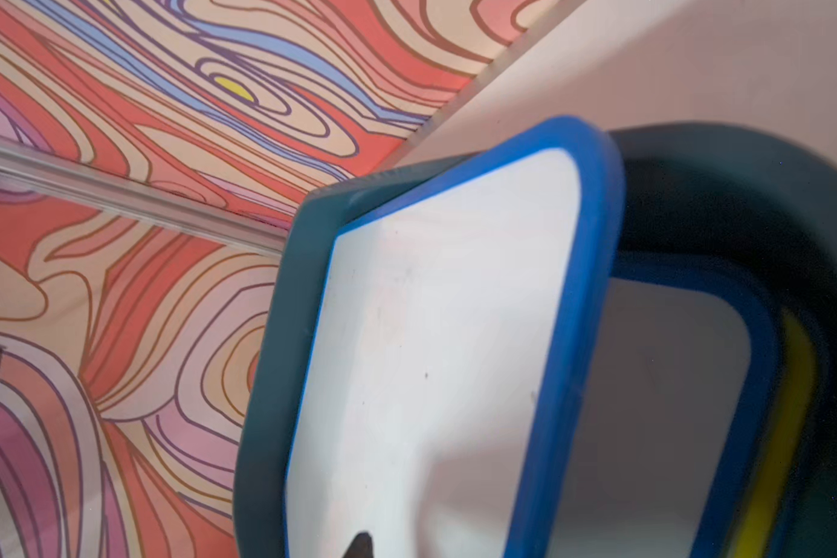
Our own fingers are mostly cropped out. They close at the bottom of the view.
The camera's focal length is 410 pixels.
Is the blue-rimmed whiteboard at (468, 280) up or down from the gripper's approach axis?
up

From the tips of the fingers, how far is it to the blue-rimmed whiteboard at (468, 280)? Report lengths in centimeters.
6.1

